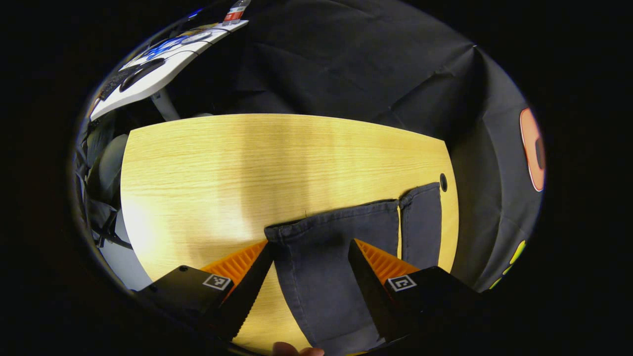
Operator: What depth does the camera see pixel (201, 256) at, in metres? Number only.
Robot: 0.12
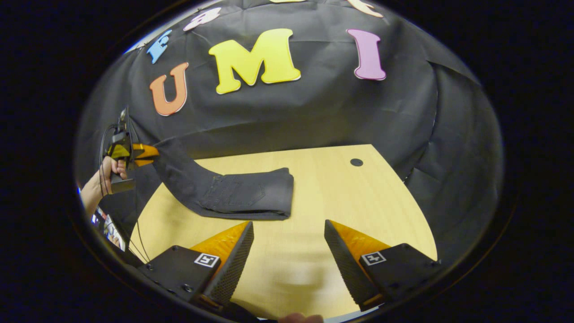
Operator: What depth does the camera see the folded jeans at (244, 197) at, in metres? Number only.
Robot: 0.43
